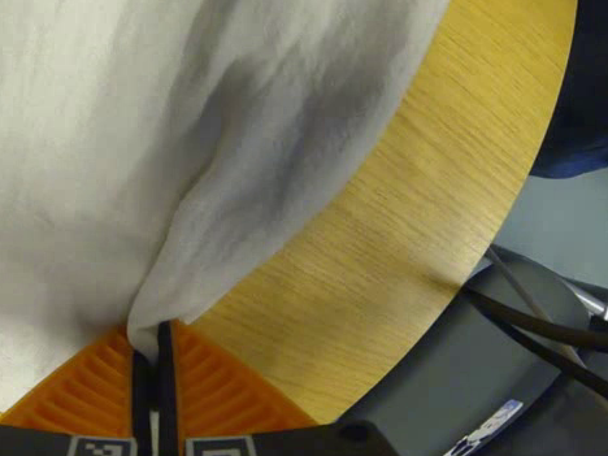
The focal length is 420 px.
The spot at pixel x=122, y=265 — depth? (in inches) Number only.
5.9

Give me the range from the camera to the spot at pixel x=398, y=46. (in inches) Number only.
6.1

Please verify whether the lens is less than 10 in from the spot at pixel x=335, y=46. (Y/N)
Y.

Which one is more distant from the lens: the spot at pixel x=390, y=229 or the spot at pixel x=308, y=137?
spot at pixel x=390, y=229

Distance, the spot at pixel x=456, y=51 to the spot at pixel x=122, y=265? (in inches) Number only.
7.0

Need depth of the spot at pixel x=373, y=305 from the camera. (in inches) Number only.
7.4

